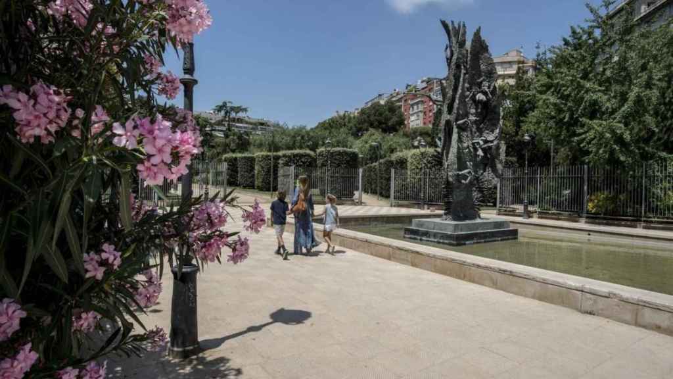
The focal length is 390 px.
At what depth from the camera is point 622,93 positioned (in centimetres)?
1571

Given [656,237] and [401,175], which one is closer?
[656,237]

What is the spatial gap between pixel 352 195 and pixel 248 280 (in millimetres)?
19138

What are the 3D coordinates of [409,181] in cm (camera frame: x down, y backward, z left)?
(-46, -2358, -445)

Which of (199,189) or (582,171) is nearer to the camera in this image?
(582,171)

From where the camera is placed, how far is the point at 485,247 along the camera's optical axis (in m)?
9.28

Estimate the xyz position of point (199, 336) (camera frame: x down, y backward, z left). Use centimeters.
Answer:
(150, -397, 140)

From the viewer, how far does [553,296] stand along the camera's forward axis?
5.00 meters

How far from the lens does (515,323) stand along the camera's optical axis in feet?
14.3

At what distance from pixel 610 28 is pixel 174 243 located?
21.7 m

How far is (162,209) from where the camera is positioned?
2.37m

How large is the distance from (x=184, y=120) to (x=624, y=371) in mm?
3966

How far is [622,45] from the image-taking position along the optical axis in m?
16.9

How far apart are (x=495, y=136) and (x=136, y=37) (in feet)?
56.3

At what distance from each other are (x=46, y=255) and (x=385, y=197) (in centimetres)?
2900

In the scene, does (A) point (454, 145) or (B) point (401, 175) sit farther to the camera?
(B) point (401, 175)

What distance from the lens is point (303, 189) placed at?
28.1ft

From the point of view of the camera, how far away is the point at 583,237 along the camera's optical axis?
11.7 m

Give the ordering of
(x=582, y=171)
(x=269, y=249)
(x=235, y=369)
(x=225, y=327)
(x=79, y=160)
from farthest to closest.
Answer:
(x=582, y=171) > (x=269, y=249) > (x=225, y=327) > (x=235, y=369) > (x=79, y=160)

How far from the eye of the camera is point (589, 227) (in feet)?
40.8

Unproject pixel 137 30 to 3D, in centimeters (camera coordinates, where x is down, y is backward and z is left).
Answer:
(-75, -184, 94)

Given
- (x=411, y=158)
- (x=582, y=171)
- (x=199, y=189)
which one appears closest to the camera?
(x=582, y=171)

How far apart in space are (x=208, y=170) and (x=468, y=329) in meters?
20.0
